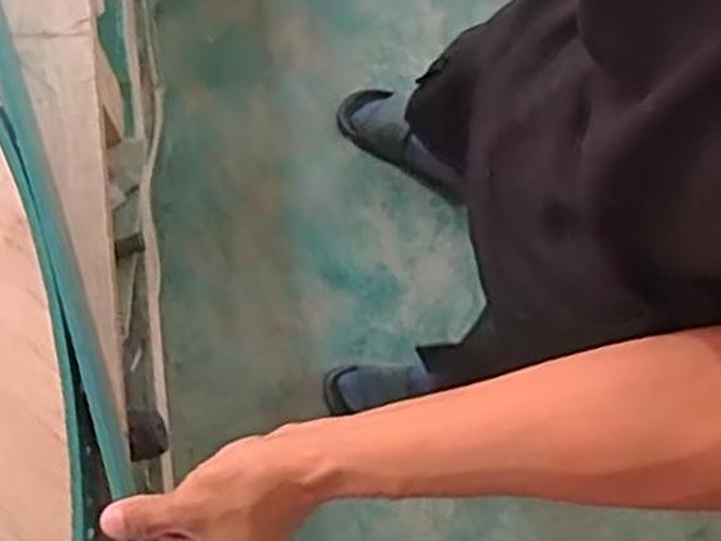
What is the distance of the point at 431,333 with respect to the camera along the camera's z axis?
1456 mm

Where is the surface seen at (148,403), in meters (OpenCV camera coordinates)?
(-0.280, 0.174, 1.175)

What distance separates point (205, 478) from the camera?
19.65 inches

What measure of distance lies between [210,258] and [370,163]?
30.4cm

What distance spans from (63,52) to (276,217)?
0.842 meters

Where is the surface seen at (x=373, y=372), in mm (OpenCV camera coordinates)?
(16, 154, 1397)

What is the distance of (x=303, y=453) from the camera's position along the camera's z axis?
19.16 inches

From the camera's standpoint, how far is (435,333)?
57.39 inches

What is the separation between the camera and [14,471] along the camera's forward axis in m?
0.535

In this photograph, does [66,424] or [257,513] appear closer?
[257,513]

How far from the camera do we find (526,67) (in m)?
0.548

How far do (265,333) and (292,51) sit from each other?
0.479 meters

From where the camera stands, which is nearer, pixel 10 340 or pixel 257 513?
pixel 257 513

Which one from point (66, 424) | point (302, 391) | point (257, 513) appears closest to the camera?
point (257, 513)

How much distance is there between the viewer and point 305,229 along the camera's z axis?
1468mm

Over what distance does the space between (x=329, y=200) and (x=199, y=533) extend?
1.012m

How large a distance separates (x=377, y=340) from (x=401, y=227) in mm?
184

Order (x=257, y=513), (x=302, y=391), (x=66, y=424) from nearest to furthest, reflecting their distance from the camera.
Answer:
(x=257, y=513)
(x=66, y=424)
(x=302, y=391)

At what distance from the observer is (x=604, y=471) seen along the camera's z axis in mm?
435

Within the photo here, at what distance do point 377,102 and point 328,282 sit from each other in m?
0.297

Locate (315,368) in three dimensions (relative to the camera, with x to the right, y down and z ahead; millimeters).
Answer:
(-75, 155, 1443)

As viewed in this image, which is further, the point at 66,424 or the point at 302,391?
the point at 302,391

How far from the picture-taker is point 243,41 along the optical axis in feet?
4.908
